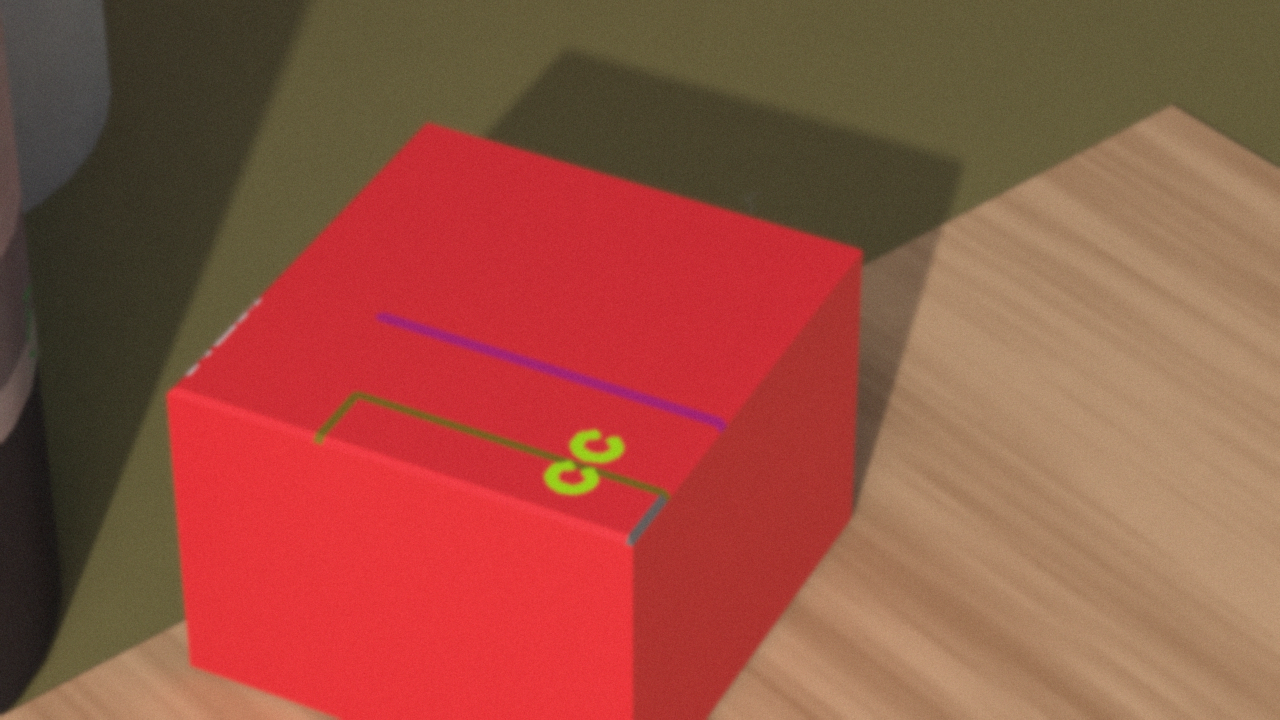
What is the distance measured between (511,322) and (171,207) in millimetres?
117

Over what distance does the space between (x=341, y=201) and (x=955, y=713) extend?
0.471 ft

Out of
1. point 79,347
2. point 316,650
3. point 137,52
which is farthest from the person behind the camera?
point 137,52

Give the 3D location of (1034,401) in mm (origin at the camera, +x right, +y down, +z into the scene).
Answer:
(56, 6, 598)

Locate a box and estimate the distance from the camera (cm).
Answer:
(516,447), 51.5 cm

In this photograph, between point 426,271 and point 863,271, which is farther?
point 863,271

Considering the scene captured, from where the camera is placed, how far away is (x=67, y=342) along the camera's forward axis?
2.005 ft

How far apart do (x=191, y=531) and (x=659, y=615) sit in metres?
0.063

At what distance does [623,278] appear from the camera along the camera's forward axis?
0.543 metres

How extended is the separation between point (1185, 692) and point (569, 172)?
106 millimetres

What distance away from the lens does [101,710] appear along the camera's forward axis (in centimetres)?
54.7

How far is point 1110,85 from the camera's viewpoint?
0.664m

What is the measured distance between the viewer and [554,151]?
649mm

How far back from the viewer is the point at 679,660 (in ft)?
1.735

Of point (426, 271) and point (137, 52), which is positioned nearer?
point (426, 271)

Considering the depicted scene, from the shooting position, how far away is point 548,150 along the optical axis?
25.57 inches

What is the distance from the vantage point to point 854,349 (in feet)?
1.827

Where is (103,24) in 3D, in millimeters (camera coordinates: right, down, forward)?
(-83, -52, 653)
